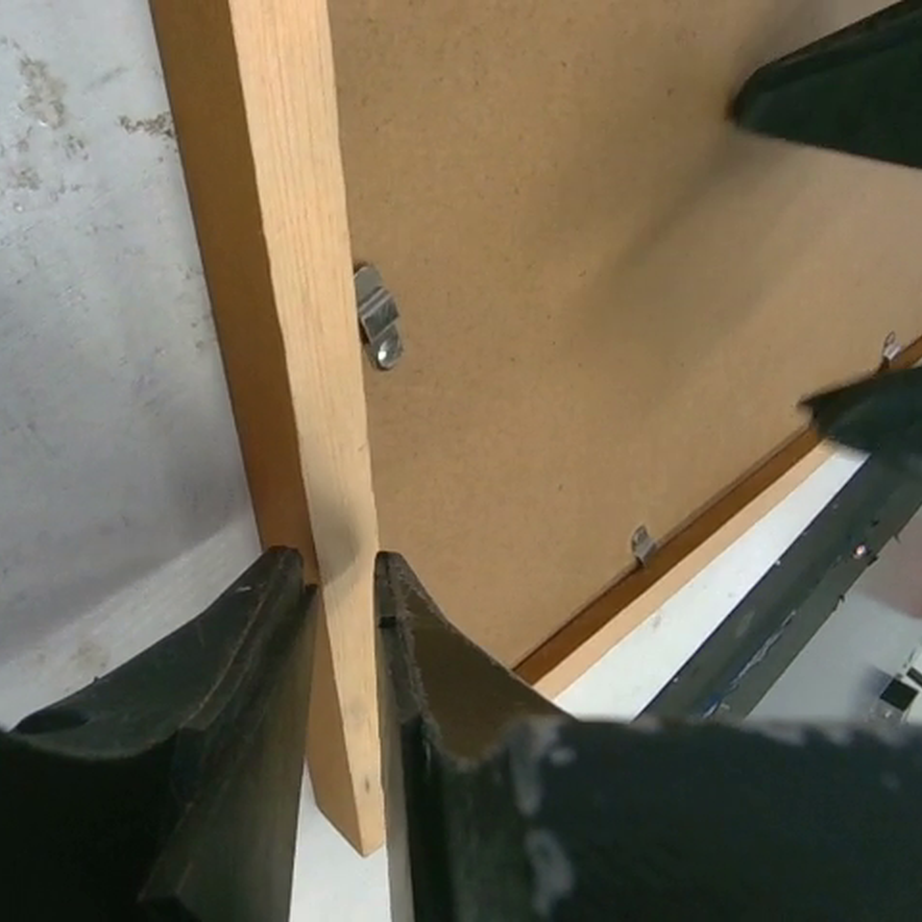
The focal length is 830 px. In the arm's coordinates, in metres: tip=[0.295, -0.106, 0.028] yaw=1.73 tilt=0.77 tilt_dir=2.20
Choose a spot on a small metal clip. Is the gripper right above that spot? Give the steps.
Small metal clip: pixel (379, 312)
Spot straight below the gripper: (283, 523)
Gap right in the picture ≈ 0.022 m
Gap up in the picture ≈ 0.038 m
Picture right, in the arm's axes = (cos(yaw), sin(yaw)) = (cos(1.73), sin(1.73)) = (-0.159, 0.987)
Picture up, in the arm's axes = (-sin(yaw), cos(yaw)) = (-0.987, -0.159)
Move = gap right * picture right + gap up * picture up = 0.022 * (-0.159, 0.987) + 0.038 * (-0.987, -0.159) = (-0.041, 0.016) m
New position = tip + move = (0.295, -0.106) + (-0.041, 0.016) = (0.254, -0.090) m
Distance to move = sqrt((-0.041)^2 + 0.016^2) = 0.044 m
Lined up (within 0.02 m)? 0.044 >= 0.02, so no
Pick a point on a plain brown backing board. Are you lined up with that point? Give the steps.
Plain brown backing board: pixel (655, 269)
Spot straight below the gripper: (283, 523)
Gap right in the picture ≈ 0.117 m
Gap up in the picture ≈ 0.025 m
Picture right, in the arm's axes = (cos(yaw), sin(yaw)) = (cos(1.73), sin(1.73)) = (-0.159, 0.987)
Picture up, in the arm's axes = (-sin(yaw), cos(yaw)) = (-0.987, -0.159)
Move = gap right * picture right + gap up * picture up = 0.117 * (-0.159, 0.987) + 0.025 * (-0.987, -0.159) = (-0.043, 0.112) m
New position = tip + move = (0.295, -0.106) + (-0.043, 0.112) = (0.252, 0.006) m
Distance to move = sqrt((-0.043)^2 + 0.112^2) = 0.120 m
Lined up (within 0.02 m)? 0.120 >= 0.02, so no
